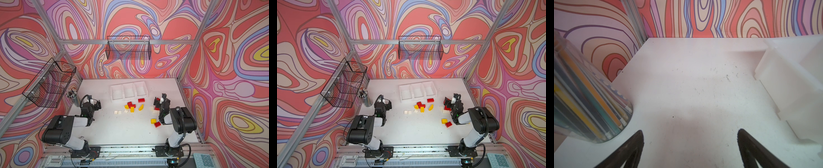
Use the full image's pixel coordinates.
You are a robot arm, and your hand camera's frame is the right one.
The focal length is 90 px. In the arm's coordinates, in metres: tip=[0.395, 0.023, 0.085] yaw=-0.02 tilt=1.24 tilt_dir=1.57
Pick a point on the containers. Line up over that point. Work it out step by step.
Containers: at (793, 87)
Going straight down, the gripper lands at: (690, 152)
Gap right in the image ≈ 0.158 m
Gap up in the image ≈ 0.062 m
Image right, in the arm's axes = (cos(yaw), sin(yaw)) = (cos(-0.02), sin(-0.02)) = (1.000, -0.020)
Image up, in the arm's axes = (-sin(yaw), cos(yaw)) = (0.020, 1.000)
Move = gap right × image right + gap up × image up = 0.158 × (1.000, -0.020) + 0.062 × (0.020, 1.000) = (0.159, 0.059) m
New position = tip + move = (0.395, 0.023) + (0.159, 0.059) = (0.554, 0.082) m
Length of the move = √(0.159² + 0.059²) = 0.170 m
Lined up already (within 0.02 m)? 0.170 ≥ 0.02, so no
